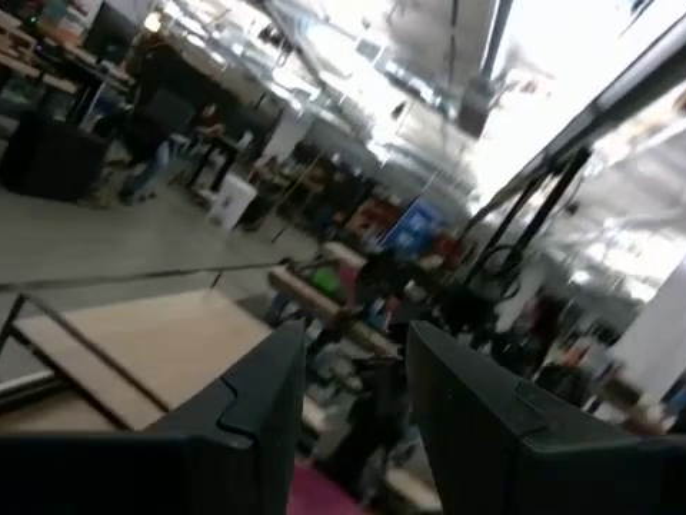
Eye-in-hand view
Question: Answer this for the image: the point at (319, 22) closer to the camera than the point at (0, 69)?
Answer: nope

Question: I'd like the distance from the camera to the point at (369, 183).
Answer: 16.6 feet

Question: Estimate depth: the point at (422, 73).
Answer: 15.8 feet

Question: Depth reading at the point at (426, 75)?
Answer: 15.8 feet

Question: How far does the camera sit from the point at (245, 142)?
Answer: 17.0 feet

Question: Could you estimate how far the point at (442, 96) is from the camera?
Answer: 16.0 feet

